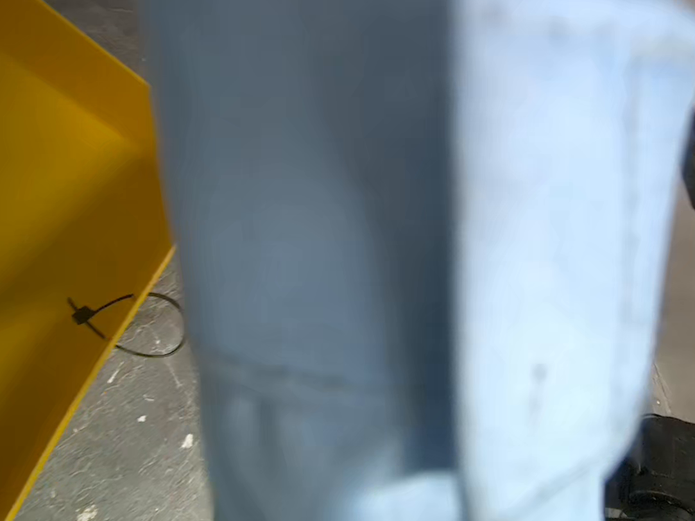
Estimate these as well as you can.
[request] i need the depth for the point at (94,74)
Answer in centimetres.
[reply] ~23.8cm
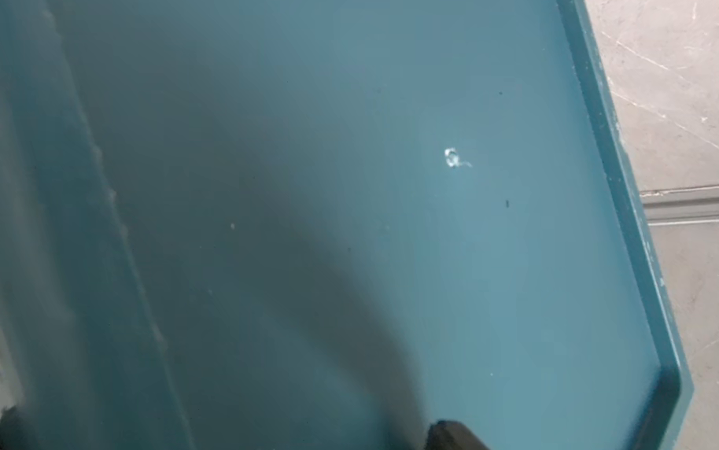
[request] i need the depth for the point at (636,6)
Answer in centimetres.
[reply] ~52.1cm
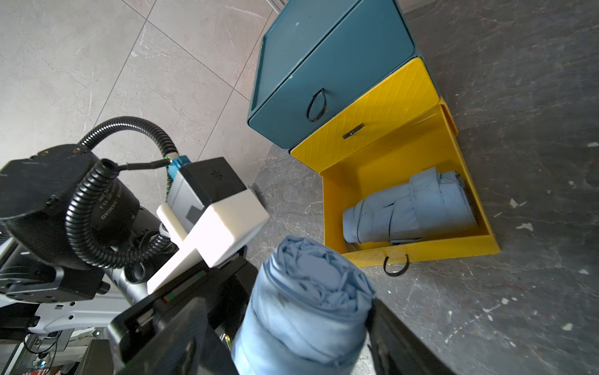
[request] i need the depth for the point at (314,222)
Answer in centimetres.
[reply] ~43.2cm
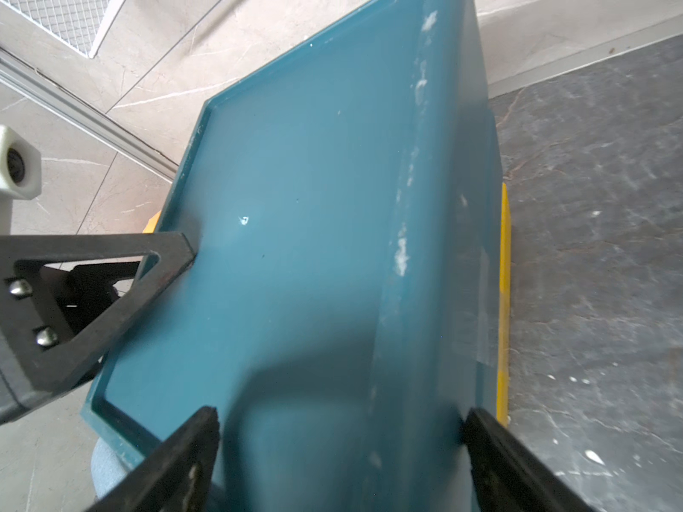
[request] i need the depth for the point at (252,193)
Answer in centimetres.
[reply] ~14.5cm
